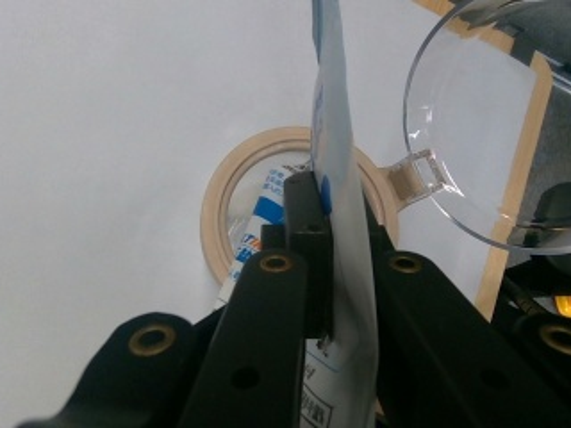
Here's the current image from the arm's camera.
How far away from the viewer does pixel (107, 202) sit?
around 9.0 inches
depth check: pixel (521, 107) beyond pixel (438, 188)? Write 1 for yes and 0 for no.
1
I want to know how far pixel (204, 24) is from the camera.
around 10.3 inches
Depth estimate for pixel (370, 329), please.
around 2.8 inches
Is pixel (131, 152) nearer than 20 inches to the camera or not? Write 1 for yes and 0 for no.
1
